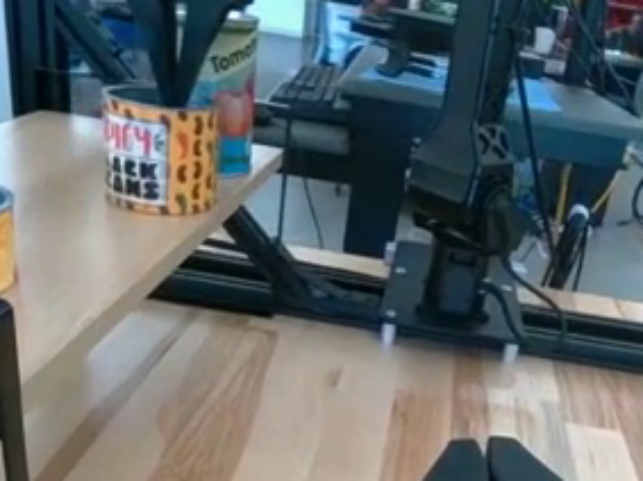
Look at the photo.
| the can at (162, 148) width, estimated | 57 mm |
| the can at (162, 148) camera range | 389 mm |
